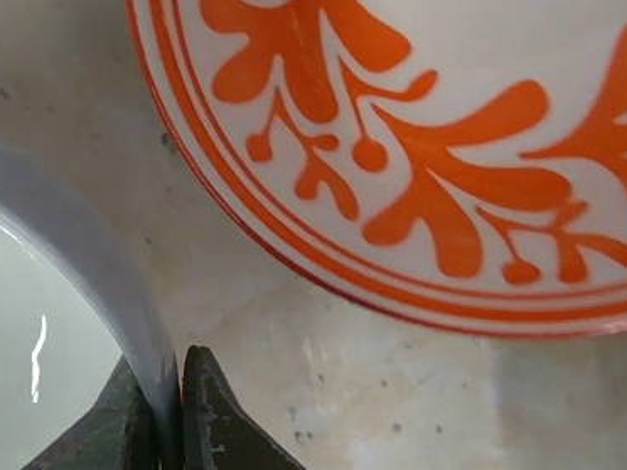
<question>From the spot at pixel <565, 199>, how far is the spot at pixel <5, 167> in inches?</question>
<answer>3.7 inches.</answer>
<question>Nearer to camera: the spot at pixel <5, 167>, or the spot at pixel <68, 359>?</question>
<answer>The spot at pixel <5, 167>.</answer>
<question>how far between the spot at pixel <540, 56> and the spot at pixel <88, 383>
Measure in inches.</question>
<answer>4.6 inches.</answer>
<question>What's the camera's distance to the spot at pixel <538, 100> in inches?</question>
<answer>5.8 inches.</answer>
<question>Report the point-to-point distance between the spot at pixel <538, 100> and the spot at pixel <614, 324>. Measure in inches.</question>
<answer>2.0 inches.</answer>
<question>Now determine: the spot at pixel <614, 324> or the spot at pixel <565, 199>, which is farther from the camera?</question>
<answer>The spot at pixel <565, 199>.</answer>
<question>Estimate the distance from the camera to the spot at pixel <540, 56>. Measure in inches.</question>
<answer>5.8 inches.</answer>
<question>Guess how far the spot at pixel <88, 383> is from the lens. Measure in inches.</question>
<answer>6.3 inches.</answer>
